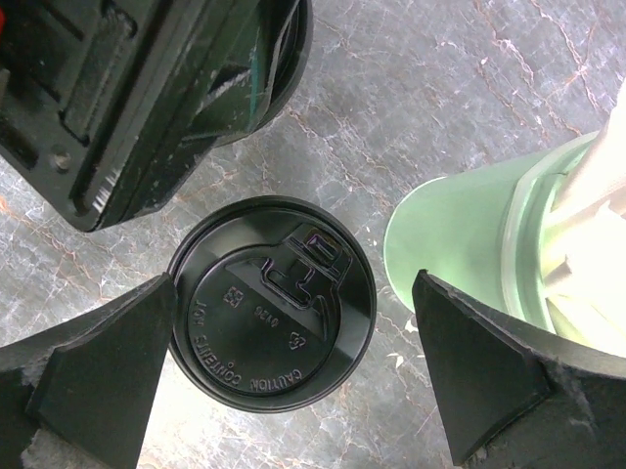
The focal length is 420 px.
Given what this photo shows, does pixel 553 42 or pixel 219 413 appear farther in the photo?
pixel 553 42

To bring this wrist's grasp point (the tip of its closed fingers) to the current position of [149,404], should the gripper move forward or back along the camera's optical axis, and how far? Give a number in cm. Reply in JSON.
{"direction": "back", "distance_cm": 2.7}

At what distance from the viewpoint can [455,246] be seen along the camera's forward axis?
0.651ft

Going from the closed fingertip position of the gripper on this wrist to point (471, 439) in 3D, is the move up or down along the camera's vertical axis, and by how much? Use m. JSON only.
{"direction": "down", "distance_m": 0.032}

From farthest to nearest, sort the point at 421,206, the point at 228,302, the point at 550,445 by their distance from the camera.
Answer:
1. the point at 421,206
2. the point at 228,302
3. the point at 550,445

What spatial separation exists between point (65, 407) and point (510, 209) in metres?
0.153

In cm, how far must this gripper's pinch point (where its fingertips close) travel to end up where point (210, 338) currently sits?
4.3

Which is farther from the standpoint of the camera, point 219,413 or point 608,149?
point 219,413

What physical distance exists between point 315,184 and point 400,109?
8.1 centimetres

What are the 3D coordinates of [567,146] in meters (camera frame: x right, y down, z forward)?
(0.095, -0.033, 0.161)

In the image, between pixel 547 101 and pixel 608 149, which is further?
pixel 547 101

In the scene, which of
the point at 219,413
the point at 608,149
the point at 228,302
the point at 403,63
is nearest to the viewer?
the point at 608,149

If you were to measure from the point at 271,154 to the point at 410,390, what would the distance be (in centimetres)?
19.1

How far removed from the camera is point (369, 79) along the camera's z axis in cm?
29.5

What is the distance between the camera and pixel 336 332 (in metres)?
0.169

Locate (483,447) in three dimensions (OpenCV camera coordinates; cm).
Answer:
(3.9, 4.9, 9.7)

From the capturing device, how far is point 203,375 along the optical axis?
0.163 metres

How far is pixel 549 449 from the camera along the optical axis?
7.2cm

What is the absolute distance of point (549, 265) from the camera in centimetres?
14.1

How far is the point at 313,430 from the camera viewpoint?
289 mm

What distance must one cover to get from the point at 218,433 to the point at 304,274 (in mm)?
173

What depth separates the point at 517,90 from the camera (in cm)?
31.4

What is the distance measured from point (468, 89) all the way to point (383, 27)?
75 mm

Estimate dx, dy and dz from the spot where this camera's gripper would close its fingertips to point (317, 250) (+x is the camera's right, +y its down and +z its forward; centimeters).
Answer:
(0.8, -1.1, 1.7)

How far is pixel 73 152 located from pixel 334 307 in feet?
0.363

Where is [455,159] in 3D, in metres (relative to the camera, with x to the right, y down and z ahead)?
(0.102, -0.054, 0.306)

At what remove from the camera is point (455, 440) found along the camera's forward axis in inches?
4.49
